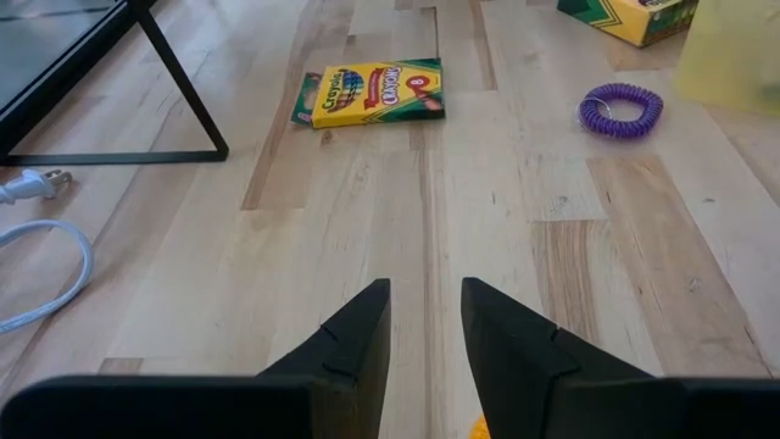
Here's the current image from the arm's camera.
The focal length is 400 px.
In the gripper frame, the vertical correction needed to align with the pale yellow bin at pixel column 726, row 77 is 5.8 cm up.
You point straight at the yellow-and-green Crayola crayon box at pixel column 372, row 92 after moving 2.7 cm left and 4.7 cm up.
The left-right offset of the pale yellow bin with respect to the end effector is 19.2 cm right.
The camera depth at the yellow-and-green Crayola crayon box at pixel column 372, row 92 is 30.0 cm.
